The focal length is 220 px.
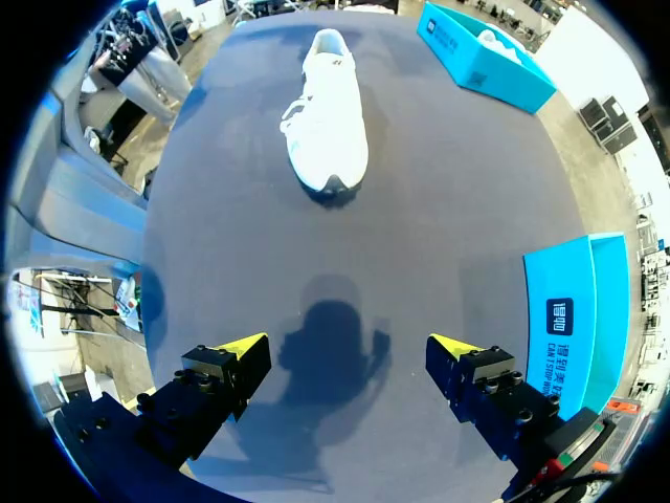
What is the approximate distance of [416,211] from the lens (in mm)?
287

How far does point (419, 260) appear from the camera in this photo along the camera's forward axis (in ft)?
0.90

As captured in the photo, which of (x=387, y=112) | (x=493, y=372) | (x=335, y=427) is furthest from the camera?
(x=387, y=112)

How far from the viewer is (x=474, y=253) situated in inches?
11.13

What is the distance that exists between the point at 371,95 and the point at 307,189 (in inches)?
9.00

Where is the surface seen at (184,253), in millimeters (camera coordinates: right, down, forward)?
(-239, -7, 255)

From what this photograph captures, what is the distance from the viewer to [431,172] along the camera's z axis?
0.984 feet

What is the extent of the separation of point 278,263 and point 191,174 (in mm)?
227

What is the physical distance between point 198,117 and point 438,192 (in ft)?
1.54

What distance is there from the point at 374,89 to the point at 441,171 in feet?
0.68

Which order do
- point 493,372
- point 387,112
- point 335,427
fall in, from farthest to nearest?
point 387,112, point 335,427, point 493,372

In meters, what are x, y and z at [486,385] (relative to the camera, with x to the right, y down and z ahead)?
(0.048, 0.045, 0.057)

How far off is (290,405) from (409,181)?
0.35 m

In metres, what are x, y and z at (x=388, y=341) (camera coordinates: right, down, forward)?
(0.049, 0.103, 0.256)

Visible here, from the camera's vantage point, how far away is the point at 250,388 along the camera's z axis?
0.261ft

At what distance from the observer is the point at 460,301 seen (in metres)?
0.27

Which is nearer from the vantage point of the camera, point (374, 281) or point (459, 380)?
point (459, 380)

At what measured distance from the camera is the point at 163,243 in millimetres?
254

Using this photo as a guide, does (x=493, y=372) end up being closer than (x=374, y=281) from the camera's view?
Yes

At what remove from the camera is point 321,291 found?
26.1cm

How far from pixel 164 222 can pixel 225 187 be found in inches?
4.95

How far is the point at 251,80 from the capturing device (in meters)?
0.32

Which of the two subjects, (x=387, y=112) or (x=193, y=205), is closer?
(x=193, y=205)
